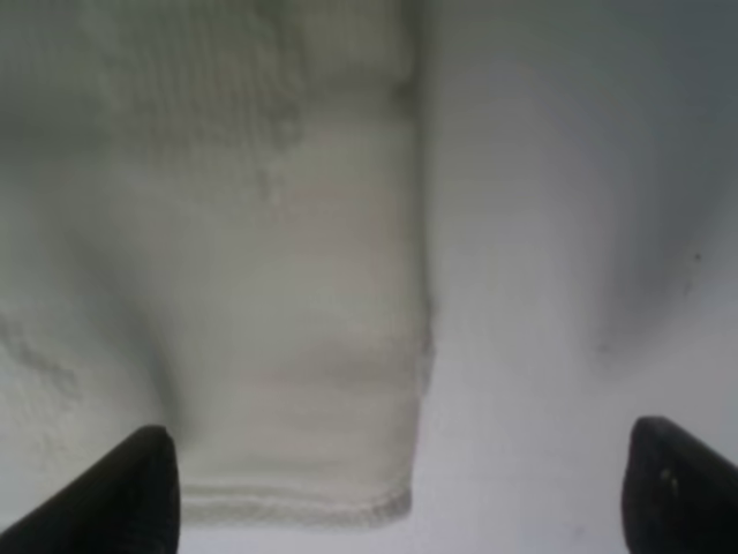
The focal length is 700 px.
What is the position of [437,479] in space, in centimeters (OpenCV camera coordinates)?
(1.5, 4.5, 15.3)

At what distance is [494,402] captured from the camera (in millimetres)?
143

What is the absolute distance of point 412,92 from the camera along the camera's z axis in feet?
0.368

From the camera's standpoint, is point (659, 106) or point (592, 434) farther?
point (592, 434)

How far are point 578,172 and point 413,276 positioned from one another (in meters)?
0.034

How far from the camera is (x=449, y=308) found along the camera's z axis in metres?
0.132

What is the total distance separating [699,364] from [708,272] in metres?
0.021

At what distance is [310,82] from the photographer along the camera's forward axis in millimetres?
112

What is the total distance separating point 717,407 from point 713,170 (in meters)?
0.054

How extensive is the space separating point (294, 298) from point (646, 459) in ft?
0.213

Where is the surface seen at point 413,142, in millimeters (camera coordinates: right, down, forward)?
(8, -22, 116)

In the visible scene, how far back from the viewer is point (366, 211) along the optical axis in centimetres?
12.2

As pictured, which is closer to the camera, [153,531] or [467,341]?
[153,531]

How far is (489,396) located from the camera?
5.59 inches

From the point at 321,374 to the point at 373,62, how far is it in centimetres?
6.1

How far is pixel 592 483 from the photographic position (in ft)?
0.503

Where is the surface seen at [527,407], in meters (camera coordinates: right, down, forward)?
(0.033, 0.027, 0.143)

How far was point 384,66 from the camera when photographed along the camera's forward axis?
11.1cm

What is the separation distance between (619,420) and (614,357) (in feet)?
0.053

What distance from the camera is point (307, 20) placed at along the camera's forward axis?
10.7 cm
